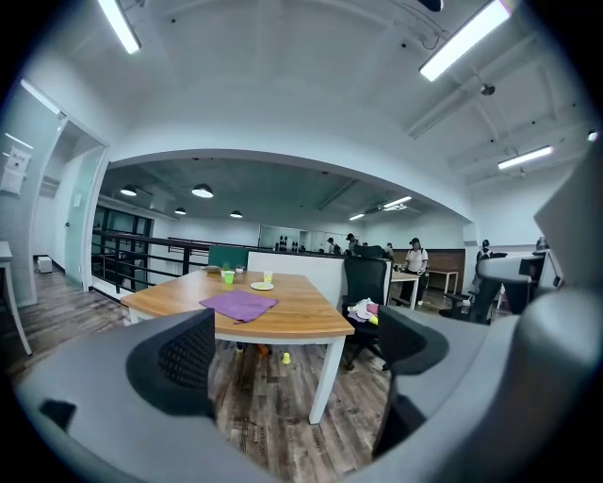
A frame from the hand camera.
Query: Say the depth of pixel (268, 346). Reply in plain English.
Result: Roughly 1.2 metres.
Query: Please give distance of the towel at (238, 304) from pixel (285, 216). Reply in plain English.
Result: About 4.7 metres, straight-line.
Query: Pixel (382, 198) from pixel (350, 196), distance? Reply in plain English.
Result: I get 1.2 metres.
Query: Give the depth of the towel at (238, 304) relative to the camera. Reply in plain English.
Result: The camera is 0.6 metres from the towel at (238, 304).
